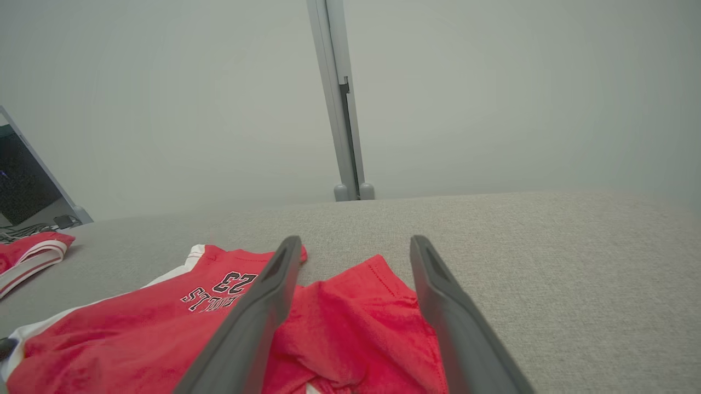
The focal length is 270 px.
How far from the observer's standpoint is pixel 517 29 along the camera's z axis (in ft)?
1.645

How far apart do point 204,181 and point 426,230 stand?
72.5 cm

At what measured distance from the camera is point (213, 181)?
0.804m

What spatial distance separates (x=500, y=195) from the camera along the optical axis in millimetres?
386

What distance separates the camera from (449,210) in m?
0.360

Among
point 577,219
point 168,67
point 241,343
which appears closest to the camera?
point 241,343

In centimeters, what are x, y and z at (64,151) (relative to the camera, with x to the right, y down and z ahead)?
(-89.0, -20.9, 80.9)

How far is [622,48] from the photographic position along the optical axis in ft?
1.596

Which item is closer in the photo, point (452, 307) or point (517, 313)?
point (452, 307)

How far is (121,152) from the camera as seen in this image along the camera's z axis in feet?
2.576

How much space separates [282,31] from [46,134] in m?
0.825

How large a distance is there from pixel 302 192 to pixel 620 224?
66.6 centimetres

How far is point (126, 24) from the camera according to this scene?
1.927 feet

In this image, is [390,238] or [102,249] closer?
[390,238]

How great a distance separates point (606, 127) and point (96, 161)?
1367mm

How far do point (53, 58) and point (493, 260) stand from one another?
1.075 m

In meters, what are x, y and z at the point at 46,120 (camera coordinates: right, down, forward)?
(-0.892, -0.289, 0.752)

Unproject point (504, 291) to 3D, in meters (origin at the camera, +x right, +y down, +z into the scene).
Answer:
(0.135, 0.065, 0.235)

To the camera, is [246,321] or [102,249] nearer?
[246,321]

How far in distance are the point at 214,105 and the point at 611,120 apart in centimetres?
91.0

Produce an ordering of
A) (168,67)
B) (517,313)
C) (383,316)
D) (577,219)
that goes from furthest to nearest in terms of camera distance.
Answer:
(168,67) > (577,219) > (517,313) > (383,316)

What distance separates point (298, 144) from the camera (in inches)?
27.69

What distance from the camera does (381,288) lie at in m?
0.239
